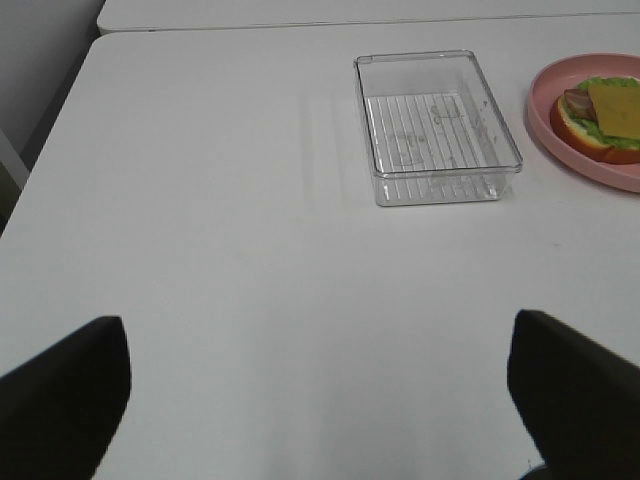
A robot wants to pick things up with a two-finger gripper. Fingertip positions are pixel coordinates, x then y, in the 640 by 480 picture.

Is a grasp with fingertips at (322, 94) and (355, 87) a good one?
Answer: No

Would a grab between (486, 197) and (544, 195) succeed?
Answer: No

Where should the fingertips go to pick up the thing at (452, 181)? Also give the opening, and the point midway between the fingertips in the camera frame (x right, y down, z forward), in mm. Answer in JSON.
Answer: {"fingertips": [[462, 126], [510, 125]], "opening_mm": 49, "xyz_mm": [175, -96, 517]}

